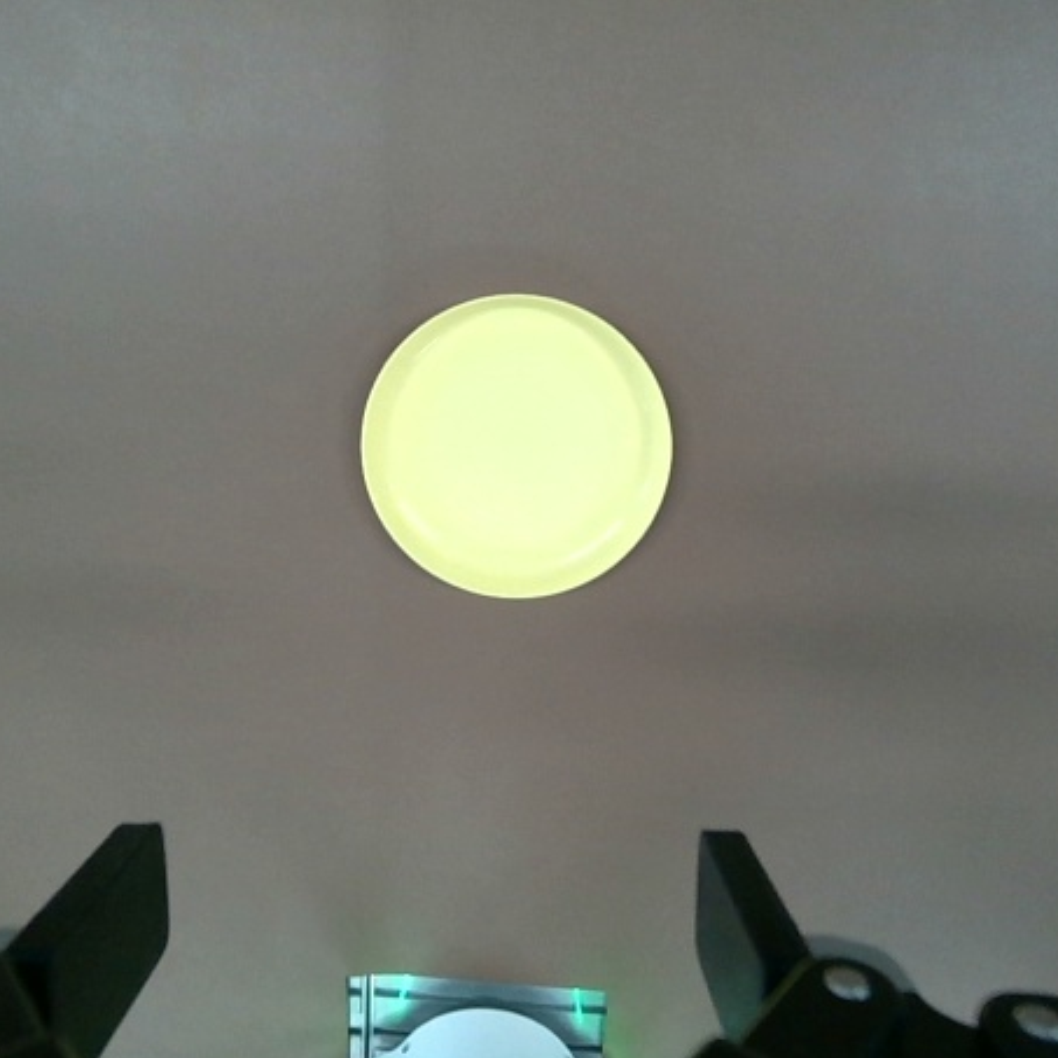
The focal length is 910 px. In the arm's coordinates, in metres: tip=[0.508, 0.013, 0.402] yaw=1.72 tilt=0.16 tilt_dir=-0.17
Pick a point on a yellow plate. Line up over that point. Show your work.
Yellow plate: pixel (519, 428)
Where the gripper would land: (510, 445)
Offset right in the picture ≈ 0.006 m
Offset up in the picture ≈ 0.010 m
Picture right, in the arm's axes = (cos(yaw), sin(yaw)) = (cos(1.72), sin(1.72)) = (-0.149, 0.989)
Picture up, in the arm's axes = (-sin(yaw), cos(yaw)) = (-0.989, -0.149)
Move = offset right · picture right + offset up · picture up = 0.006 · (-0.149, 0.989) + 0.010 · (-0.989, -0.149) = (-0.011, 0.004) m
Goal = tip + move = (0.508, 0.013) + (-0.011, 0.004) = (0.497, 0.017) m
Length of the move = √((-0.011)² + 0.004²) = 0.012 m
Lined up to begin with (within 0.02 m)? 0.012 < 0.02, so yes
